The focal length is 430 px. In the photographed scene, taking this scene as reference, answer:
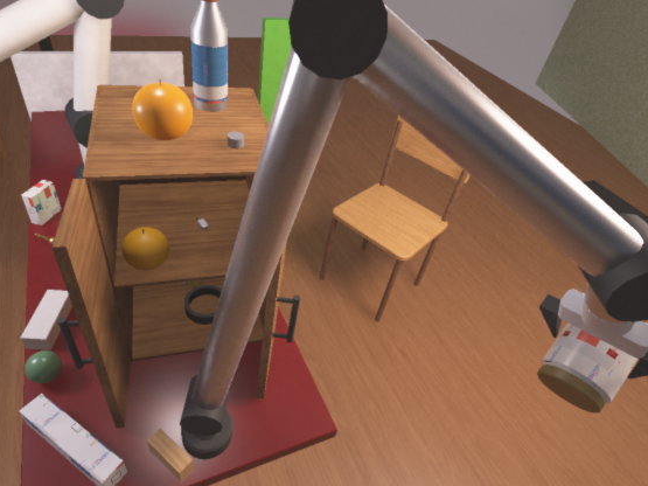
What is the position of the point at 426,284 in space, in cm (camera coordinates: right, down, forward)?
(57.9, 23.5, 245.5)

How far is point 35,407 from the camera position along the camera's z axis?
689mm

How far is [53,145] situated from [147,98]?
95.1cm

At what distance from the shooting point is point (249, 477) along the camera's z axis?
1.541 metres

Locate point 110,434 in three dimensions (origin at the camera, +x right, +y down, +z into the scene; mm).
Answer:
(-363, 324, 718)

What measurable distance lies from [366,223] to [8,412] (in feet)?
5.300

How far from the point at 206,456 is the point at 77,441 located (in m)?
0.200

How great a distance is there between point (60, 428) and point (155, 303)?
0.312 metres

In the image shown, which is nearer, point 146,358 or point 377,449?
point 146,358

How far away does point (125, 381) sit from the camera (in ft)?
2.479

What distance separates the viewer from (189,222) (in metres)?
0.833

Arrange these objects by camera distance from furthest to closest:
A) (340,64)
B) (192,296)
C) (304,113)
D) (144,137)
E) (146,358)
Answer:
(192,296)
(146,358)
(144,137)
(304,113)
(340,64)

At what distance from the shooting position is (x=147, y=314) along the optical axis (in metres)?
0.905

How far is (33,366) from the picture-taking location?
73.1cm

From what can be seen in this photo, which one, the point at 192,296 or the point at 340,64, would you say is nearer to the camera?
the point at 340,64

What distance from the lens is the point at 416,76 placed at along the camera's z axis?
1.000 ft

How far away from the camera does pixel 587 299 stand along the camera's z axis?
17.29 inches

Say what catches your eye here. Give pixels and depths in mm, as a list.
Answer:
- box [41, 202]: 1040 mm
- ball [43, 367]: 735 mm
- bottle [209, 53]: 679 mm
- block [171, 455]: 673 mm
